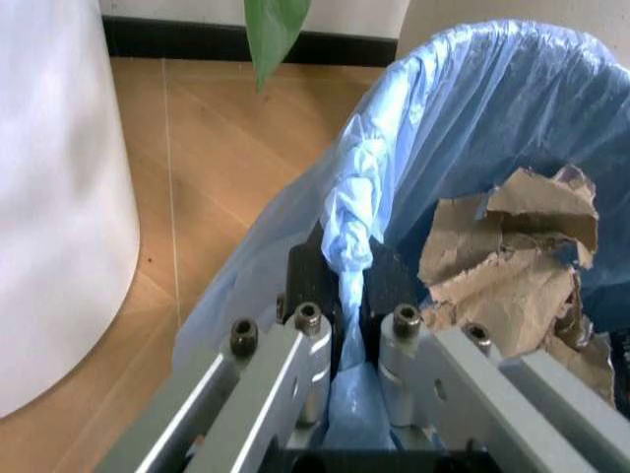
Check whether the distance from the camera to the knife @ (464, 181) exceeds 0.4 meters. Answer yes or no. Knife not visible
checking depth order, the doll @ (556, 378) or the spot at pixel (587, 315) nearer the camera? Not in frame
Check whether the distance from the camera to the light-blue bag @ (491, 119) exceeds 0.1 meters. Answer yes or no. Yes
